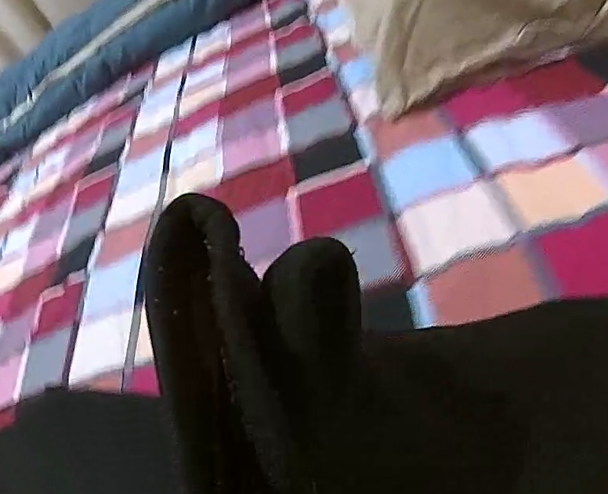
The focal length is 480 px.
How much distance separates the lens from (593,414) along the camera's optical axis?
0.538ft

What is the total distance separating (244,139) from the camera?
0.438 m

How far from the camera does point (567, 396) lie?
0.173 meters

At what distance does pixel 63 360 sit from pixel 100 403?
0.293ft

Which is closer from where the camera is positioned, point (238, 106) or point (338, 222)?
point (338, 222)

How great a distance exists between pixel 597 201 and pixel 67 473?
35.0 cm

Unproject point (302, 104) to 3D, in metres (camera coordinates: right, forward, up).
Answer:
(0.001, 0.442, 0.134)

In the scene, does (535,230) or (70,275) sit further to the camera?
(70,275)

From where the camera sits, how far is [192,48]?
2.314 ft

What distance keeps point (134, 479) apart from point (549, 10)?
448 millimetres

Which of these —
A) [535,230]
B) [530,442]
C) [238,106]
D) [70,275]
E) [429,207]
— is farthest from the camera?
[238,106]

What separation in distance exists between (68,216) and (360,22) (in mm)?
380

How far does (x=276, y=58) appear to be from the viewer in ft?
1.778

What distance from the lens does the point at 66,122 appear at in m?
0.748

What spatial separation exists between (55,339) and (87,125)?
0.441 m

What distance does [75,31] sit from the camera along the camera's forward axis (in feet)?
2.584

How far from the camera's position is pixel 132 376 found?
0.974 feet

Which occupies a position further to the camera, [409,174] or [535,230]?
[409,174]

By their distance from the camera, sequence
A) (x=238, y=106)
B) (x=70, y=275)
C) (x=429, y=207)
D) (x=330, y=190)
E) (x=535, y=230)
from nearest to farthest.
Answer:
(x=535, y=230)
(x=429, y=207)
(x=330, y=190)
(x=70, y=275)
(x=238, y=106)

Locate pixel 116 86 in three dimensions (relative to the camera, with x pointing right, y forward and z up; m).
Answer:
(-0.304, 0.747, 0.284)

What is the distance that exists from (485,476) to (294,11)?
63.9cm

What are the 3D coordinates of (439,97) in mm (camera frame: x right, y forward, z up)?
(109, 367, 123)

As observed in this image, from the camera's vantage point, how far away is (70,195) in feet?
1.764
